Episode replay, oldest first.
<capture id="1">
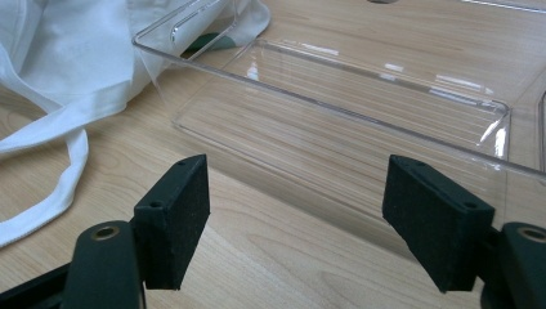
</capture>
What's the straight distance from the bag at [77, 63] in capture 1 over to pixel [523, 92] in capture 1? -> 42.5 cm
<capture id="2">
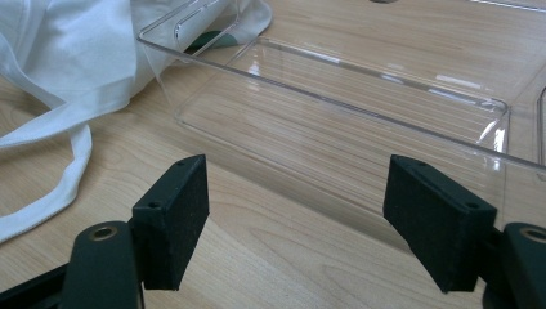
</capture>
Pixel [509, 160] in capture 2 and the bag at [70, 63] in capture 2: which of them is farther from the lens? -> The bag at [70, 63] in capture 2
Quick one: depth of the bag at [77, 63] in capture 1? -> 28.0 cm
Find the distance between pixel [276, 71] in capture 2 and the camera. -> 28.7 cm
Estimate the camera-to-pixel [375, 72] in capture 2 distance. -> 27.9 cm
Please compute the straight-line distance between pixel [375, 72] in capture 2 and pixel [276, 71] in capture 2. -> 9.9 cm
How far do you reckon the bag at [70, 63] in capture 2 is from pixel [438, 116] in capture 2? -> 35.9 cm
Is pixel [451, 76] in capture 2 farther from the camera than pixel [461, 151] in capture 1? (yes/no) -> Yes
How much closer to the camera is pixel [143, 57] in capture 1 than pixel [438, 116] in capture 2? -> 4.3 cm
